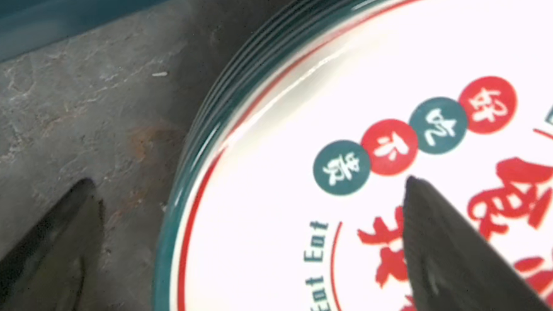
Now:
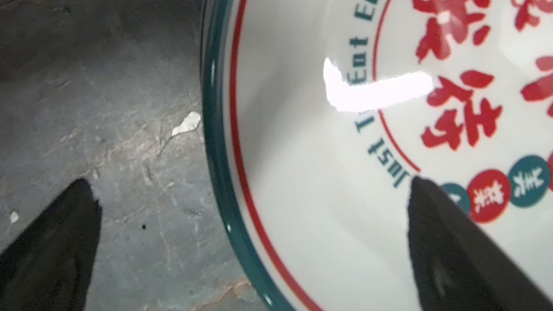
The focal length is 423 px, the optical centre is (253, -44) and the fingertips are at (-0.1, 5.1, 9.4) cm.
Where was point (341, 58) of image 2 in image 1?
[300, 297]
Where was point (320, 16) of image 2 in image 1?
[269, 268]
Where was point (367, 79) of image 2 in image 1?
[331, 310]
